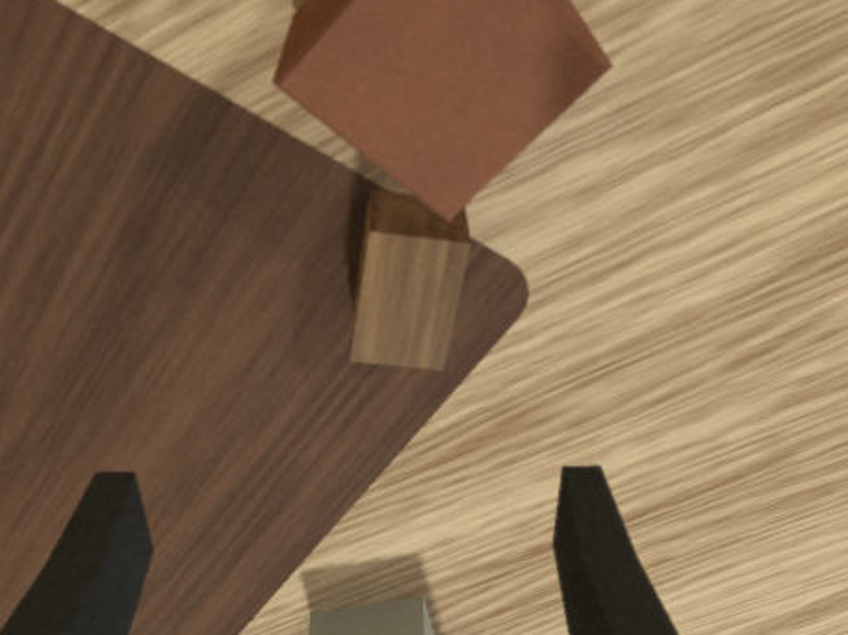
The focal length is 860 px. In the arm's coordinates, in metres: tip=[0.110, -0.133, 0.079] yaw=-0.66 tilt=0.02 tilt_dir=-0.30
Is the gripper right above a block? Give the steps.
Block: pixel (407, 283)
Where the gripper would land: (359, 327)
Error right in the image: about 0.011 m
Error up in the image: about 0.012 m
Image right, in the arm's axes = (cos(yaw), sin(yaw)) = (cos(-0.66), sin(-0.66)) = (0.790, -0.613)
Image up, in the arm's axes = (-sin(yaw), cos(yaw)) = (0.613, 0.790)
Move = error right * image right + error up * image up = 0.011 * (0.790, -0.613) + 0.012 * (0.613, 0.790) = (0.016, 0.003) m
Target = tip + move = (0.110, -0.133) + (0.016, 0.003) = (0.126, -0.130) m
Length of the move = sqrt(0.016^2 + 0.003^2) = 0.016 m
Lined up (within 0.02 m)? 0.016 < 0.02, so yes
